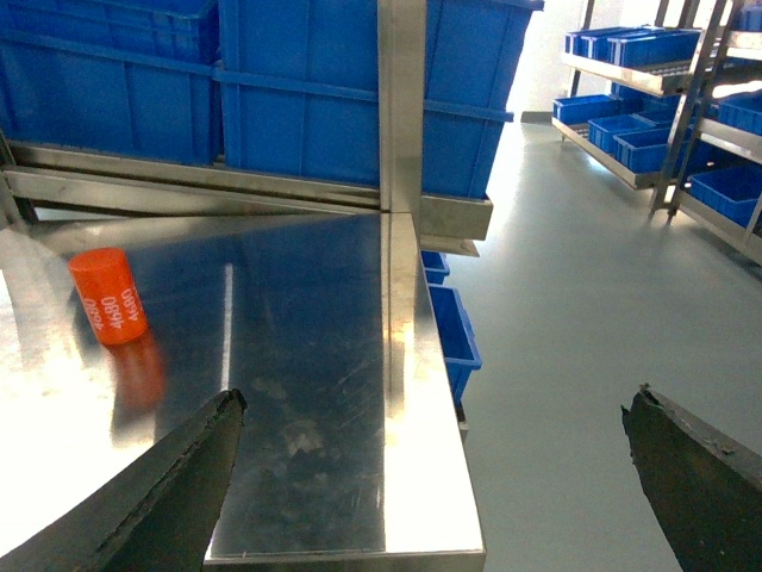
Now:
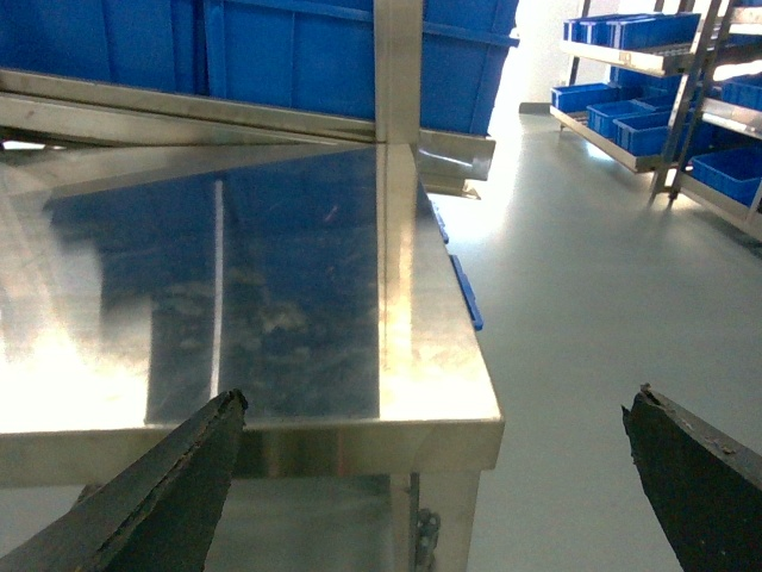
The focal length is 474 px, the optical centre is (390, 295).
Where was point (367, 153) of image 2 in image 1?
[372, 220]
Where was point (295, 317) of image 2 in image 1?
[314, 437]
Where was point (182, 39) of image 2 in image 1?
[200, 112]
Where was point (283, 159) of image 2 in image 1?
[295, 233]
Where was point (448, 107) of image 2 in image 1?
[448, 174]
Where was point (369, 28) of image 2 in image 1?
[374, 106]
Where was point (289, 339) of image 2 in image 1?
[310, 462]
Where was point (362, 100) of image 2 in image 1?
[367, 169]
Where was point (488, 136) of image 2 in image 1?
[486, 199]
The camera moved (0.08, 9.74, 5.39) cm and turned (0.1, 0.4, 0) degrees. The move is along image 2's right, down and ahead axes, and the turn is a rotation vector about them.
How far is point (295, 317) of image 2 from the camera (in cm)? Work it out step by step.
Match in image 1: (314, 437)
Lens distortion: small
Without the rotation = (314, 437) rotated by (-0.1, -0.4, 0) degrees = (311, 438)
Shift in y = 438 − 317 = 121 px
Pixels from centre = 438 − 295 = 143 px
Depth = (focal length × move down − pixels from centre × move ahead) ÷ shift = (474 × 9.74 − 143 × 5.39) ÷ 121 = (4616.76 − 770.77) ÷ 121 = 3845.99 ÷ 121 = 31.8 cm
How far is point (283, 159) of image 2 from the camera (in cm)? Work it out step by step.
Match in image 1: (295, 233)
Lens distortion: small
Without the rotation = (295, 233) rotated by (-0.1, -0.4, 0) degrees = (292, 234)
Shift in y = 234 − 159 = 75 px
Pixels from centre = 234 − 295 = -61 px
Depth = (focal length × move down − pixels from centre × move ahead) ÷ shift = (474 × 9.74 − (-61) × 5.39) ÷ 75 = (4616.76 − (-328.79)) ÷ 75 = 4945.55 ÷ 75 = 65.9 cm
